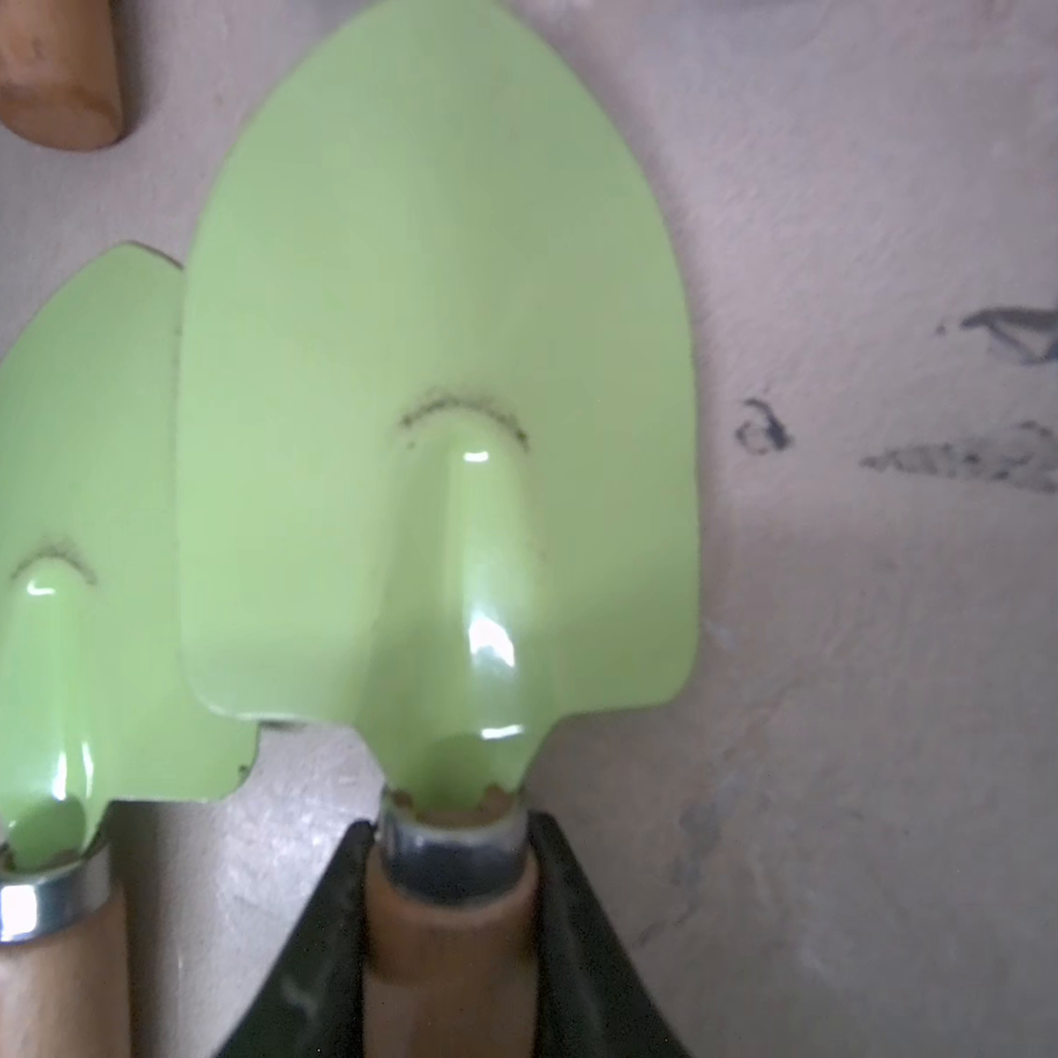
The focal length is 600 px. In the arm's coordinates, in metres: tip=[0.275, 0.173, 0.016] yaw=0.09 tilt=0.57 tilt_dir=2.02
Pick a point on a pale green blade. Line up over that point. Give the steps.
Pale green blade: pixel (66, 718)
Going straight down, the gripper lands at: (456, 863)
Error right in the image ≈ -0.065 m
Error up in the image ≈ 0.020 m
Image right, in the arm's axes = (cos(yaw), sin(yaw)) = (cos(0.09), sin(0.09)) = (0.996, 0.090)
Image up, in the arm's axes = (-sin(yaw), cos(yaw)) = (-0.090, 0.996)
Move = error right × image right + error up × image up = -0.065 × (0.996, 0.090) + 0.020 × (-0.090, 0.996) = (-0.067, 0.014) m
Target = tip + move = (0.275, 0.173) + (-0.067, 0.014) = (0.208, 0.187) m
Distance to move = √((-0.067)² + 0.014²) = 0.068 m
Already lined up (within 0.02 m)? 0.068 ≥ 0.02, so no
